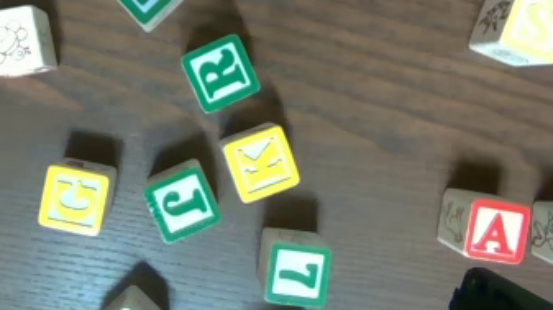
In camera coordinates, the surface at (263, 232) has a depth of 29 cm.
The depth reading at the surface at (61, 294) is 28 cm.
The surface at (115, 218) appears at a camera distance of 28 cm.
